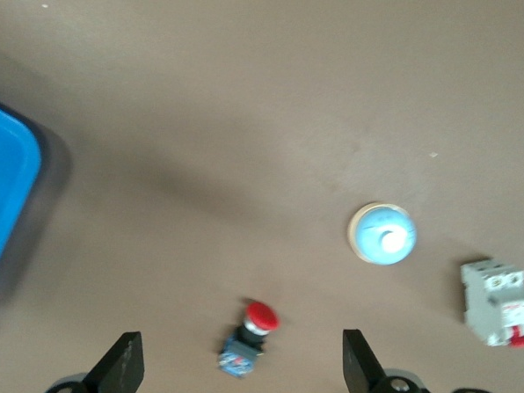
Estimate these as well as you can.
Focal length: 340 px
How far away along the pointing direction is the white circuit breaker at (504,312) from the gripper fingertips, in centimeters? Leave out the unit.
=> 14
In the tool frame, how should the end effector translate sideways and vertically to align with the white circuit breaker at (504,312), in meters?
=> 0.24 right, 0.05 down
